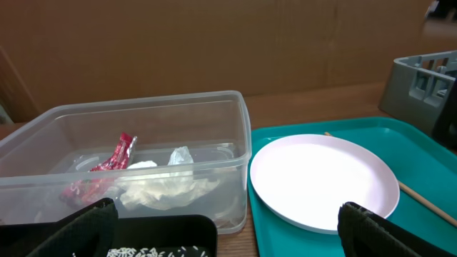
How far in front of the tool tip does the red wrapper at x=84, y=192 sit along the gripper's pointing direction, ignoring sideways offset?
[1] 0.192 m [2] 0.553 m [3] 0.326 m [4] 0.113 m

4

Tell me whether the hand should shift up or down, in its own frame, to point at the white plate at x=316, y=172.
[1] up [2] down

2

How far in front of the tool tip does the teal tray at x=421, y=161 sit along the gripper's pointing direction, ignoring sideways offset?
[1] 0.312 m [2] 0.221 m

2

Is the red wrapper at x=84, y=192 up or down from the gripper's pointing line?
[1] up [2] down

2

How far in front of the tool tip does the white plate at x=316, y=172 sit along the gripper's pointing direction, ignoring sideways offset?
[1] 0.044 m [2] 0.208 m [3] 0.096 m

2

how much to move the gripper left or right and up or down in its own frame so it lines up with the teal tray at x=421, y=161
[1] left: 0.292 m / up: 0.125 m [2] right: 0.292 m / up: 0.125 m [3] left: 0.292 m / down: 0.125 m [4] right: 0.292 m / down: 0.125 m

4

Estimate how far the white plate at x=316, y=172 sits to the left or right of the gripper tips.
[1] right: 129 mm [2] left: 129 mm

1

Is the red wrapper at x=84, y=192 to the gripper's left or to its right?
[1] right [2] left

2

